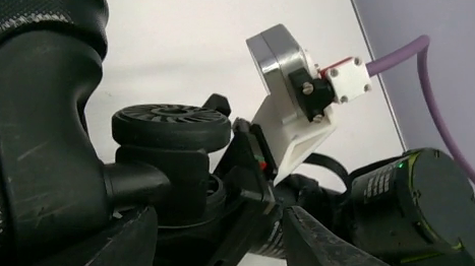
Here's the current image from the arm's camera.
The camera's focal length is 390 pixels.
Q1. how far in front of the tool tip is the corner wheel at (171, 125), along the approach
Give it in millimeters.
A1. Looks like 32 mm.

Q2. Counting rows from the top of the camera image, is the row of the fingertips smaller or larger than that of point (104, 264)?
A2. The row number is smaller for the fingertips.

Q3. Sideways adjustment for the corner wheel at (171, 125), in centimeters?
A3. 2.1 cm left to line up with the corner wheel at (171, 125).

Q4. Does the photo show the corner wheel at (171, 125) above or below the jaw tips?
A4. The corner wheel at (171, 125) appears above the jaw tips in the photo.

